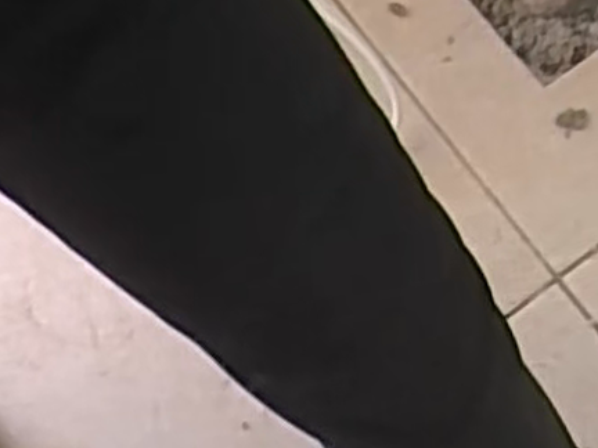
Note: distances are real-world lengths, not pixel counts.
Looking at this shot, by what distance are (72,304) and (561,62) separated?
0.891 feet

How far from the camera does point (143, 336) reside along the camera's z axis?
1.668 feet

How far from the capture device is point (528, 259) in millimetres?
497

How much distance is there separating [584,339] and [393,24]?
0.617 ft

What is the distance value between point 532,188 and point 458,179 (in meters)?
0.04

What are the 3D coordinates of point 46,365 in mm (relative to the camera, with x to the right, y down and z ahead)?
(-119, 67, 511)

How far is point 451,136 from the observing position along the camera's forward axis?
0.51 meters

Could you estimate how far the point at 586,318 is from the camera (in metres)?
0.49

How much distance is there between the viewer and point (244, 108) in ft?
0.85

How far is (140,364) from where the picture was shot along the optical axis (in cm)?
50.7

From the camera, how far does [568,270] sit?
49.4cm

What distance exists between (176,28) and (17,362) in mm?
313

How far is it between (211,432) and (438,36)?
0.743 feet

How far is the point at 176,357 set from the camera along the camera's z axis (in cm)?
50.4

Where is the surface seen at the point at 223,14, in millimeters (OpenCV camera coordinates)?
(-18, -49, 244)

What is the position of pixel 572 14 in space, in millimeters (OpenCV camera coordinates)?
(142, -109, 521)

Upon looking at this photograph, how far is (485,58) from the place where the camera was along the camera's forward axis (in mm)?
524
